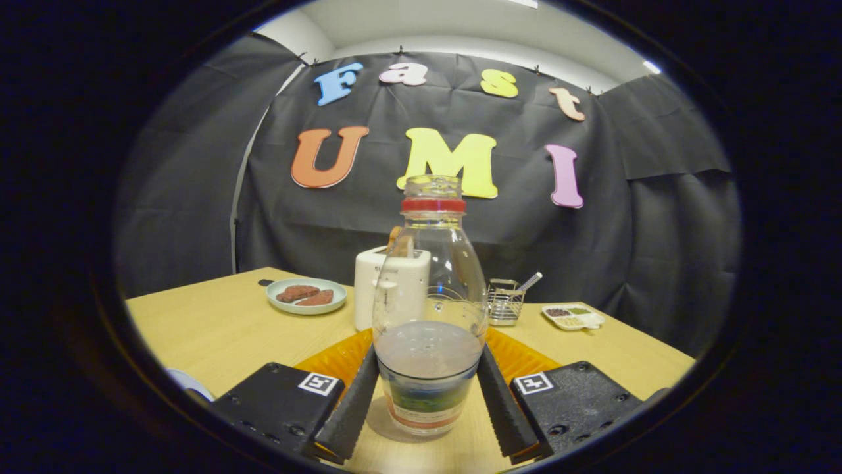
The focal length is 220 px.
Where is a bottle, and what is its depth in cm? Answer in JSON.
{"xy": [431, 293], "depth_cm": 9.1}
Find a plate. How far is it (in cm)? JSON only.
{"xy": [276, 288], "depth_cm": 42.2}
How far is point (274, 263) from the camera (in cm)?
70.4
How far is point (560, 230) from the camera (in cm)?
66.2
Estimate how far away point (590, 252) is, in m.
0.66
